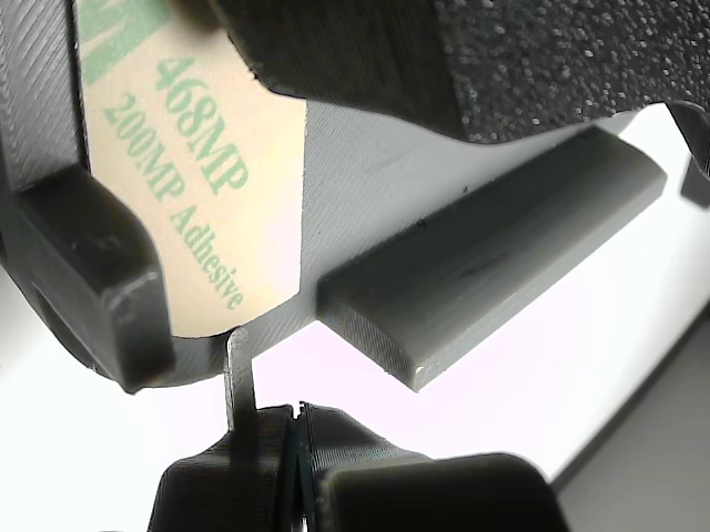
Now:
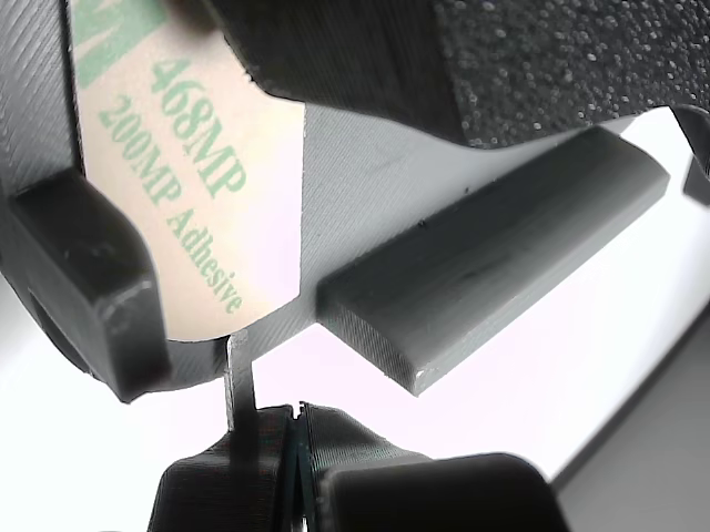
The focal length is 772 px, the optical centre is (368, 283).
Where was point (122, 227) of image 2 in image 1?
[128, 221]
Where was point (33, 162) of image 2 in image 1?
[40, 158]
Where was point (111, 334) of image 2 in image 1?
[117, 324]
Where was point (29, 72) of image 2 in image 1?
[36, 69]
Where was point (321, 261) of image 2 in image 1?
[321, 258]
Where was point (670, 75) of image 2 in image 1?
[666, 72]
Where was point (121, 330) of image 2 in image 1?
[127, 321]
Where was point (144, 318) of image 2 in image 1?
[150, 309]
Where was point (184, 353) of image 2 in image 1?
[186, 348]
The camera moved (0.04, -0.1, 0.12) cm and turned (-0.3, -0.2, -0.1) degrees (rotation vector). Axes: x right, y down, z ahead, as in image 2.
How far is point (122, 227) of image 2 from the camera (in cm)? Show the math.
In image 1: (128, 221)
Lens distortion: too large to triangulate
Depth ~ 6.5 cm
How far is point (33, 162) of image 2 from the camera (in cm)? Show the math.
In image 1: (40, 158)
Lens distortion: too large to triangulate
Depth ~ 6.9 cm
